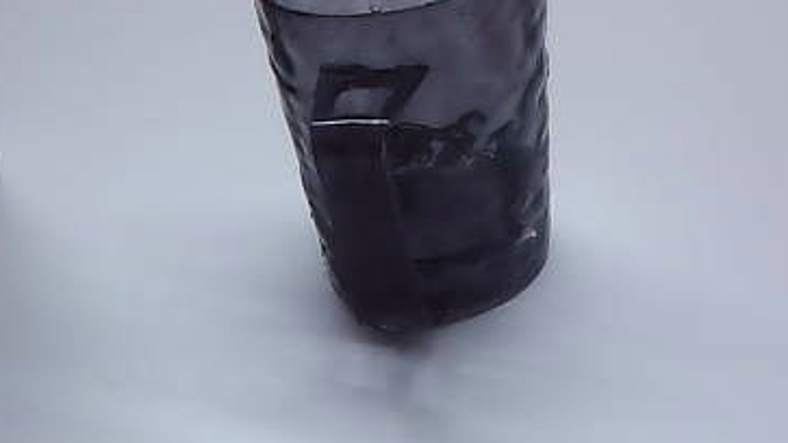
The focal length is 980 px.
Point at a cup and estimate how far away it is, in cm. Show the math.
Location: (407, 127)
Opposite edges: (293, 147), (547, 77)
Apparent size = sqrt((547 - 293)^2 + (147 - 77)^2) = 263 px
Real size: about 7.1 cm
Depth = focal length * real size / apparent size = 980 * 7.1 / 263 = 26.5 cm
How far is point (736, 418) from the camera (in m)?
0.249
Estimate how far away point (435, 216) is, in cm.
26.6
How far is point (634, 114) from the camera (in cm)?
36.1
